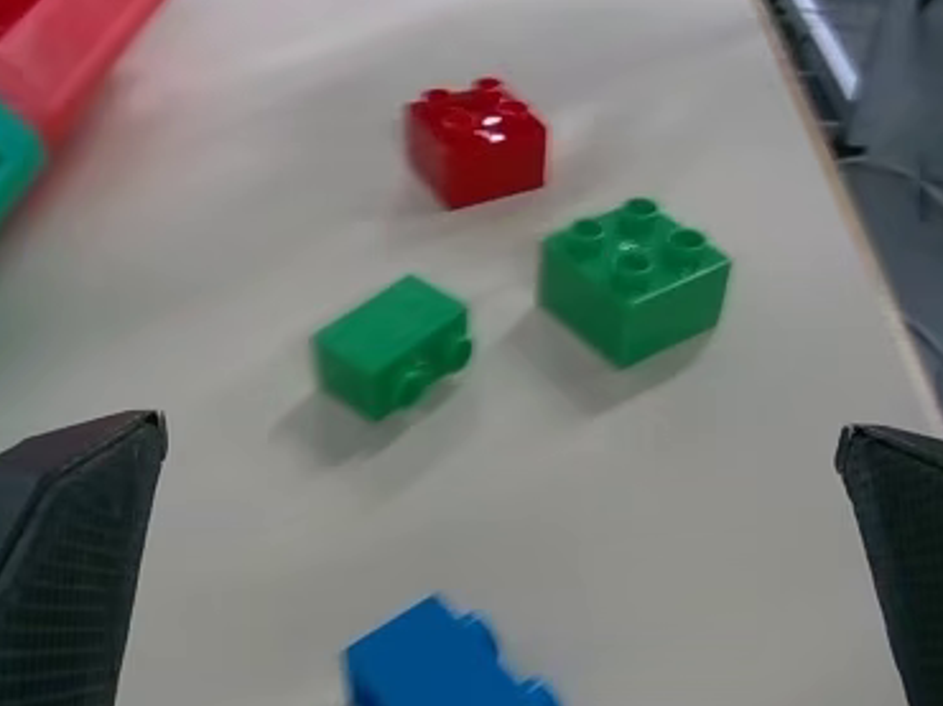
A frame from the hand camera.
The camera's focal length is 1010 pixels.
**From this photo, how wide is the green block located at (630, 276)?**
Approximately 0.039 m

